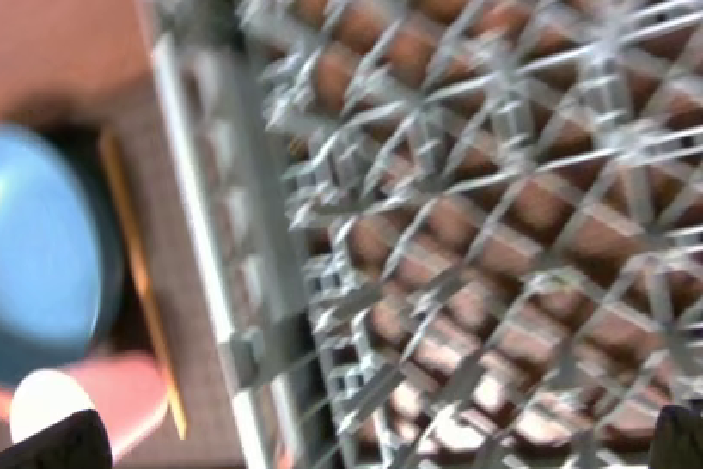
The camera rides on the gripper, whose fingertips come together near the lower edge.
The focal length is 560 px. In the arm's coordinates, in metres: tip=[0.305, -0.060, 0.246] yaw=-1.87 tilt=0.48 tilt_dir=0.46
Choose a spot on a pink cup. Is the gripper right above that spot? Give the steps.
Pink cup: pixel (116, 385)
Spot straight below the gripper: (514, 278)
Offset right in the picture ≈ -0.260 m
Offset up in the picture ≈ -0.082 m
Picture right, in the arm's axes = (cos(yaw), sin(yaw)) = (cos(-1.87), sin(-1.87)) = (-0.295, -0.956)
Picture up, in the arm's axes = (-sin(yaw), cos(yaw)) = (0.956, -0.295)
Move = offset right · picture right + offset up · picture up = -0.260 · (-0.295, -0.956) + (-0.082) · (0.956, -0.295) = (-0.002, 0.273) m
New position = tip + move = (0.305, -0.060) + (-0.002, 0.273) = (0.303, 0.213) m
Length of the move = √((-0.002)² + 0.273²) = 0.273 m
Lined up (within 0.02 m)? 0.273 ≥ 0.02, so no
